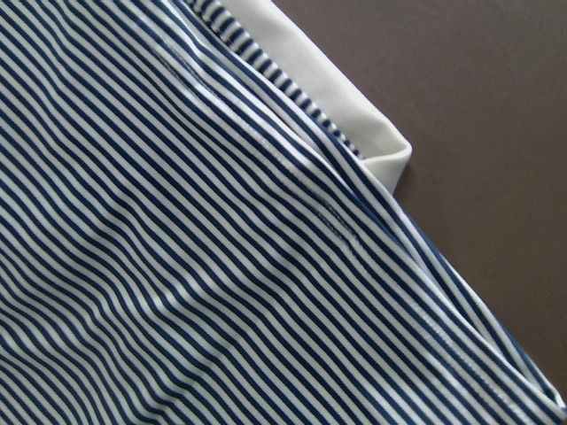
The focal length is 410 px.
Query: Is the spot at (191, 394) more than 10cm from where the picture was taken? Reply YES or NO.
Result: YES
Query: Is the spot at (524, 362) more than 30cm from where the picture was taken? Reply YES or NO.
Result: NO
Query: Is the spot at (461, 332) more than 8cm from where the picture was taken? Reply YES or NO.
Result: YES
